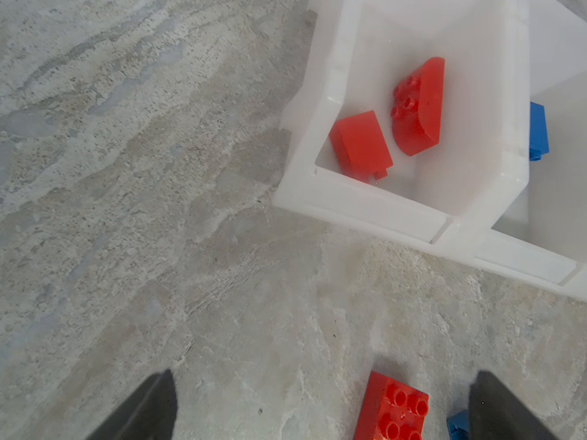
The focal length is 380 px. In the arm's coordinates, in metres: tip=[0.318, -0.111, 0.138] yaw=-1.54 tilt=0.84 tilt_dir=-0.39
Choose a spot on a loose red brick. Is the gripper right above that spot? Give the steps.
Loose red brick: at (390, 416)
Where the gripper would land: (219, 341)
Gap right in the picture: about 0.094 m
Gap up in the picture: about -0.040 m
Picture right, in the arm's axes = (cos(yaw), sin(yaw)) = (cos(-1.54), sin(-1.54)) = (0.031, -1.000)
Picture up, in the arm's axes = (-sin(yaw), cos(yaw)) = (1.000, 0.031)
Move = gap right * picture right + gap up * picture up = 0.094 * (0.031, -1.000) + (-0.040) * (1.000, 0.031) = (-0.037, -0.095) m
Goal = tip + move = (0.318, -0.111) + (-0.037, -0.095) = (0.281, -0.206) m
Length of the move = sqrt((-0.037)^2 + (-0.095)^2) = 0.102 m
Lined up (within 0.02 m)? 0.102 >= 0.02, so no
